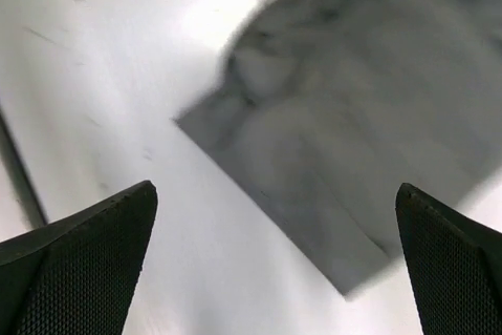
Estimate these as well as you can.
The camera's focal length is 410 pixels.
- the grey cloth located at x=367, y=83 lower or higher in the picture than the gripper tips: higher
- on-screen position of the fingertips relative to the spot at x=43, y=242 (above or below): above
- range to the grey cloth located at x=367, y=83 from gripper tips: 17.4 centimeters
